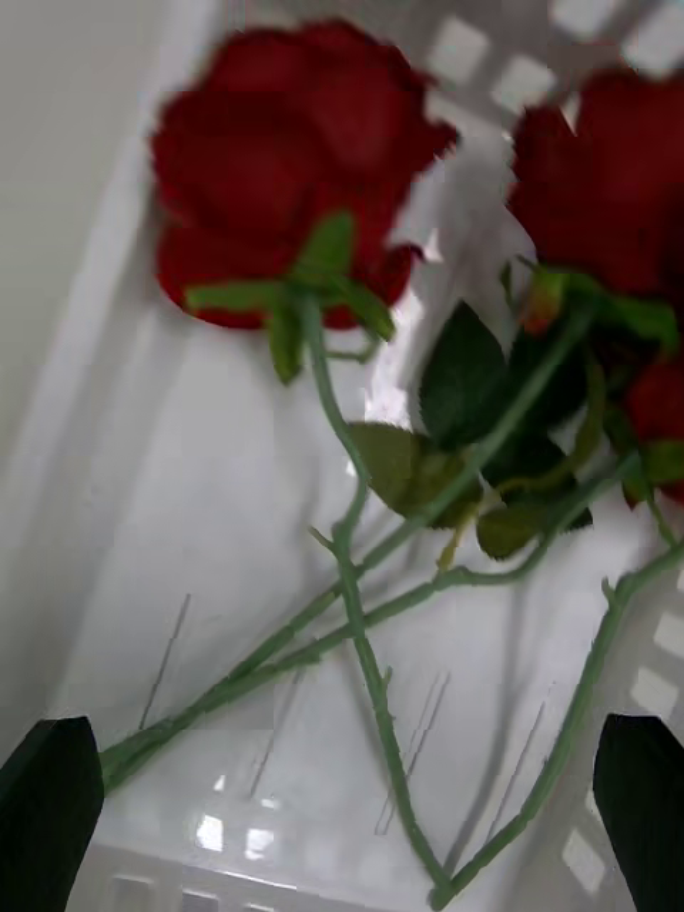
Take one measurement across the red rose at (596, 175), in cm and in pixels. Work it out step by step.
Real size ≈ 6.3 cm
Edges: (596, 76), (596, 278)
Apparent size = 278 - 76 = 202 px
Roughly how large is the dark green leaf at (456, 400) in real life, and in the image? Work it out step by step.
Real size ≈ 4.4 cm
Edges: (436, 442), (490, 334)
Apparent size = √((490 - 436)² + (442 - 334)²) = 121 px
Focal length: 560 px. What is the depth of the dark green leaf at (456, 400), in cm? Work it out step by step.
Distance = focal length × real size / apparent size = 560 × 4.4 / 121 = 20.4 cm
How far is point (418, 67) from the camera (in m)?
0.194
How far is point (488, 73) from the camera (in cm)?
18.7
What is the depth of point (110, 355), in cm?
19.7
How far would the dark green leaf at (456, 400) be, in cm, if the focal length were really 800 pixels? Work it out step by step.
Distance = focal length × real size / apparent size = 800 × 4.4 / 121 = 29.1 cm
